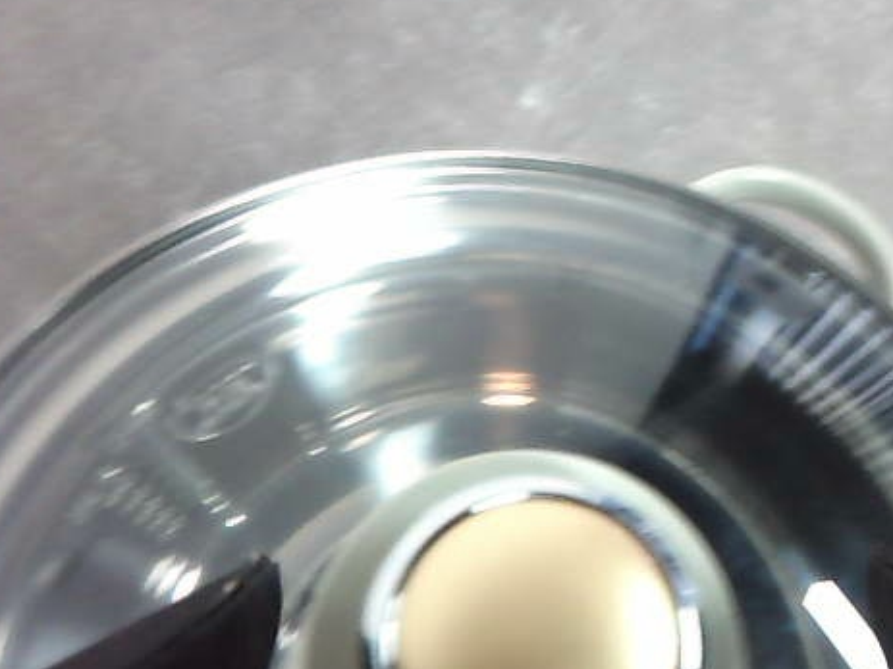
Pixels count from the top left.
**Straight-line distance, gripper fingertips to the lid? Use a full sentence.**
Distance from the claw tips to the lid is estimated at 5.2 inches.

